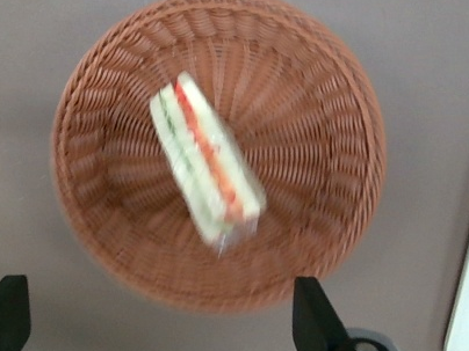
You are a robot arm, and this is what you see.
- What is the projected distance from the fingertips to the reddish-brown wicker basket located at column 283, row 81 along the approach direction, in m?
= 0.270
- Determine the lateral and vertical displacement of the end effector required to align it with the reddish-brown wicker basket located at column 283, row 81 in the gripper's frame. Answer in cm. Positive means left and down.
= [-9.3, -6.2]
